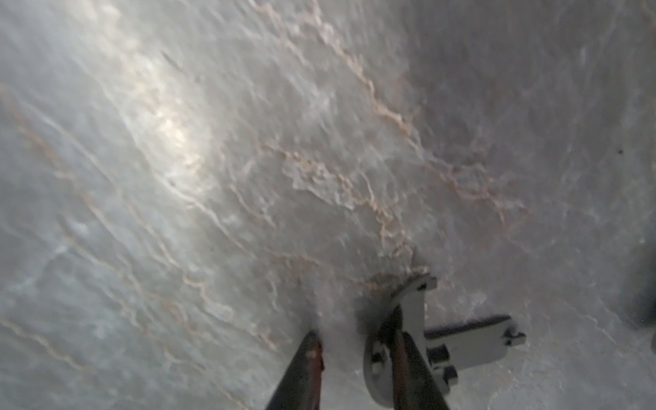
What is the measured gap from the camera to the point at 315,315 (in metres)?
0.095

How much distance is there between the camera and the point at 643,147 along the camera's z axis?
77 millimetres

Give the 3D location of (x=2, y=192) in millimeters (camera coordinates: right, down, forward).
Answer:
(-67, -3, 70)

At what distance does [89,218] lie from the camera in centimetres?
7.5

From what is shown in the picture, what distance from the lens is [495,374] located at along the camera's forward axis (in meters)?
0.117

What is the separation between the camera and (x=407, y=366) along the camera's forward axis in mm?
85

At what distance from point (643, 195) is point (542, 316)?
0.048 m

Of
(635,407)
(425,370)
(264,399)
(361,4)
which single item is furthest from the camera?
(635,407)

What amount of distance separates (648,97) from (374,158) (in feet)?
0.238

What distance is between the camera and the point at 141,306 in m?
0.087

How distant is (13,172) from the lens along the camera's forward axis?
6.9cm

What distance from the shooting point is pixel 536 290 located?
0.099 m

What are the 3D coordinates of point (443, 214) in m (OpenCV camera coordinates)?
(0.032, 0.002, 0.082)

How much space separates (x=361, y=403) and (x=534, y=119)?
10.5 cm

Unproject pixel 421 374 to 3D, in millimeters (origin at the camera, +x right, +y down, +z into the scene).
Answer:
(24, 40, 81)

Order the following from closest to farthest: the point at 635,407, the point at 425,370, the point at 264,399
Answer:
the point at 425,370
the point at 264,399
the point at 635,407

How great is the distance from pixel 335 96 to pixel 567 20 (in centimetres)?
5.4

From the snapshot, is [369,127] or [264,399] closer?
[369,127]

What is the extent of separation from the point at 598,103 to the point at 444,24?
4.6 centimetres

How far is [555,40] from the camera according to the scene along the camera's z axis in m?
0.063

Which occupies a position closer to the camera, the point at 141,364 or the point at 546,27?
the point at 546,27

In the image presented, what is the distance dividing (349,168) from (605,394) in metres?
0.157

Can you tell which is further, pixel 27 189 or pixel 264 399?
pixel 264 399
